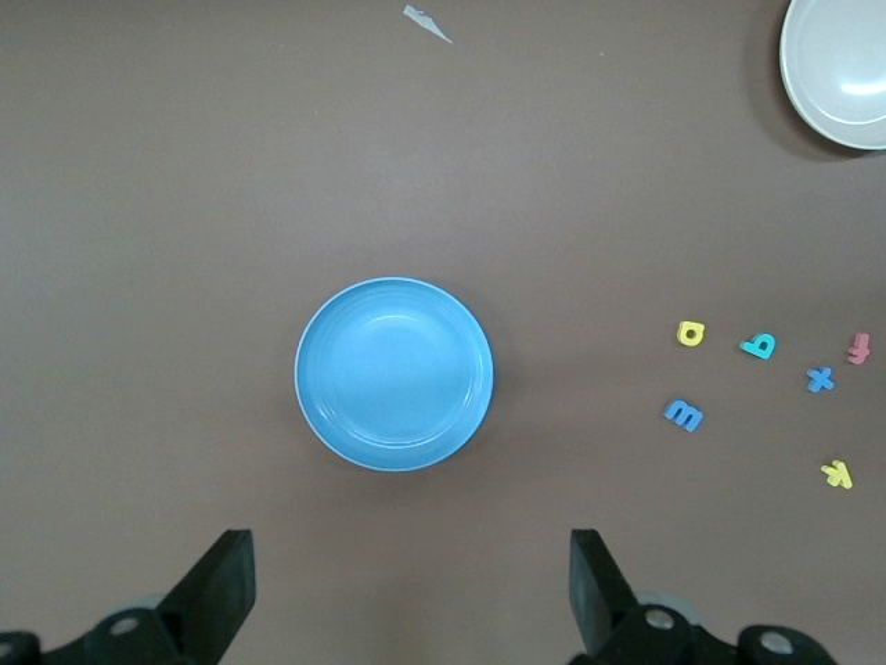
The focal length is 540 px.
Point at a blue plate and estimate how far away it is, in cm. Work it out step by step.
Pixel: (396, 374)
Edges: (294, 374), (493, 374)
Span in pixels = 493 - 294 = 199 px
Real span ≈ 19.8 cm
Depth = focal length × real span / span in pixels = 540 × 19.8 / 199 = 53.7 cm
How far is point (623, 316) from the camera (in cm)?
55.8
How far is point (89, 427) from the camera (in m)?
0.559
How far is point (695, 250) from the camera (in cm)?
55.1
